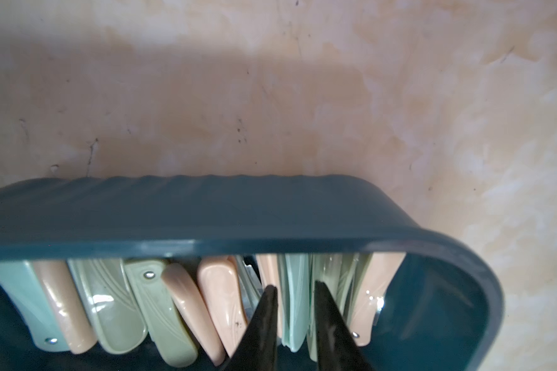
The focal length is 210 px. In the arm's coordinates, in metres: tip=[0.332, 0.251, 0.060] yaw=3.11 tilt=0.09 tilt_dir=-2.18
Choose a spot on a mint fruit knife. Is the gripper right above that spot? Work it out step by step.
Mint fruit knife: pixel (295, 314)
Spot straight below the gripper: (296, 268)
Offset right in the picture ≈ -0.001 m
Offset up in the picture ≈ -0.031 m
Picture right, in the arm's axes = (cos(yaw), sin(yaw)) = (cos(3.11), sin(3.11)) = (-1.000, 0.032)
Picture up, in the arm's axes = (-sin(yaw), cos(yaw)) = (-0.032, -1.000)
Move = offset right * picture right + offset up * picture up = -0.001 * (-1.000, 0.032) + (-0.031) * (-0.032, -1.000) = (0.002, 0.031) m
New position = tip + move = (0.332, 0.251) + (0.002, 0.031) = (0.334, 0.282) m
Length of the move = sqrt(0.002^2 + 0.031^2) = 0.031 m
Lined up (within 0.02 m)? 0.031 >= 0.02, so no
